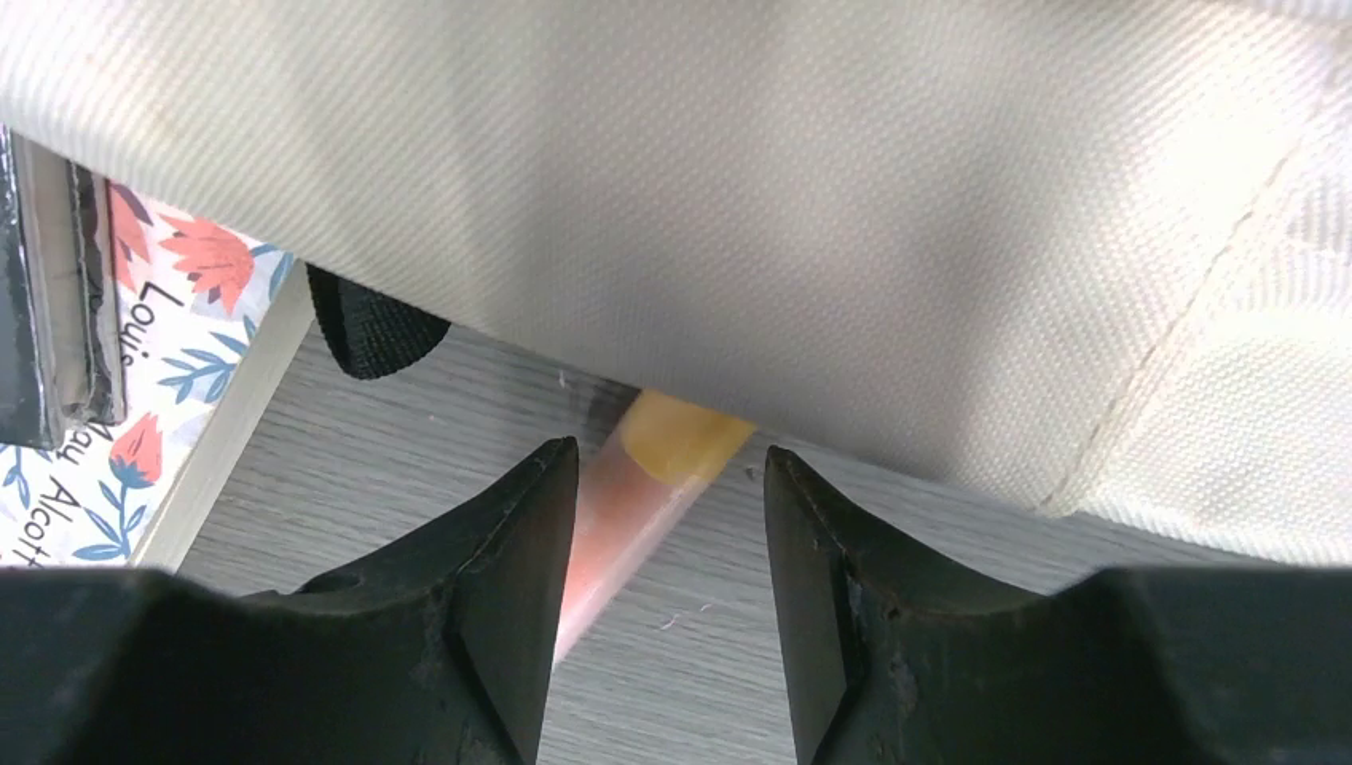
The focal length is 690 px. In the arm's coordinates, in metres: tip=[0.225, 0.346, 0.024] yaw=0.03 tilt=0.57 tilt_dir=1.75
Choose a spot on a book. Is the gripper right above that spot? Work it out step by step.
Book: at (91, 490)
Going straight down, the gripper lands at: (665, 462)
Gap right in the image ≈ -0.119 m
Gap up in the image ≈ -0.002 m
Image right, in the arm's axes = (cos(yaw), sin(yaw)) = (cos(0.03), sin(0.03)) = (1.000, 0.030)
Image up, in the arm's axes = (-sin(yaw), cos(yaw)) = (-0.030, 1.000)
Move = gap right * image right + gap up * image up = -0.119 * (1.000, 0.030) + (-0.002) * (-0.030, 1.000) = (-0.119, -0.006) m
Target = tip + move = (0.225, 0.346) + (-0.119, -0.006) = (0.106, 0.340) m
Distance to move = sqrt((-0.119)^2 + (-0.006)^2) = 0.119 m
Lined up (within 0.02 m)? 0.119 >= 0.02, so no
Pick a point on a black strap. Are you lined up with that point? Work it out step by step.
Black strap: at (381, 333)
Going straight down, the gripper lands at: (665, 462)
Gap right in the image ≈ -0.046 m
Gap up in the image ≈ 0.034 m
Image right, in the arm's axes = (cos(yaw), sin(yaw)) = (cos(0.03), sin(0.03)) = (1.000, 0.030)
Image up, in the arm's axes = (-sin(yaw), cos(yaw)) = (-0.030, 1.000)
Move = gap right * image right + gap up * image up = -0.046 * (1.000, 0.030) + 0.034 * (-0.030, 1.000) = (-0.047, 0.033) m
Target = tip + move = (0.225, 0.346) + (-0.047, 0.033) = (0.178, 0.379) m
Distance to move = sqrt((-0.047)^2 + 0.033^2) = 0.057 m
Lined up (within 0.02 m)? 0.057 >= 0.02, so no
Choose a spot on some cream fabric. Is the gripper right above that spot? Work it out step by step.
Cream fabric: at (946, 230)
Going straight down, the gripper lands at: (665, 462)
Gap right in the image ≈ 0.039 m
Gap up in the image ≈ 0.056 m
Image right, in the arm's axes = (cos(yaw), sin(yaw)) = (cos(0.03), sin(0.03)) = (1.000, 0.030)
Image up, in the arm's axes = (-sin(yaw), cos(yaw)) = (-0.030, 1.000)
Move = gap right * image right + gap up * image up = 0.039 * (1.000, 0.030) + 0.056 * (-0.030, 1.000) = (0.037, 0.057) m
Target = tip + move = (0.225, 0.346) + (0.037, 0.057) = (0.262, 0.403) m
Distance to move = sqrt(0.037^2 + 0.057^2) = 0.068 m
Lined up (within 0.02 m)? 0.068 >= 0.02, so no
